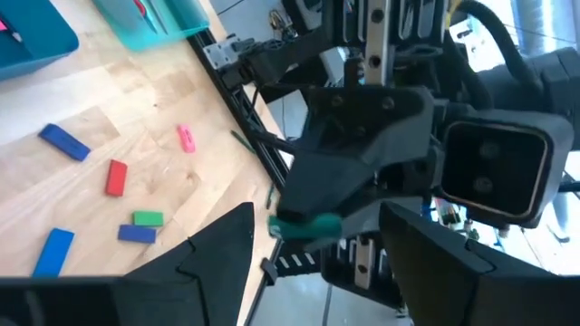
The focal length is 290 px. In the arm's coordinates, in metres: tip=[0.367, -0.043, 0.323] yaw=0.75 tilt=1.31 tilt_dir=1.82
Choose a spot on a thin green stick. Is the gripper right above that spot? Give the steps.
Thin green stick: at (304, 225)
Where the gripper would land: (319, 216)
Gap right in the image ≈ -0.010 m
Gap up in the image ≈ -0.007 m
Image right, in the arm's axes = (cos(yaw), sin(yaw)) = (cos(0.75), sin(0.75)) = (0.732, 0.682)
Image up, in the arm's axes = (-sin(yaw), cos(yaw)) = (-0.682, 0.732)
Move = gap right · image right + gap up · image up = -0.010 · (0.732, 0.682) + (-0.007) · (-0.682, 0.732) = (-0.003, -0.012) m
Goal = tip + move = (0.367, -0.043) + (-0.003, -0.012) = (0.364, -0.055) m
Distance to move = √((-0.003)² + (-0.012)²) = 0.012 m
Lined up (within 0.02 m)? 0.012 < 0.02, so yes
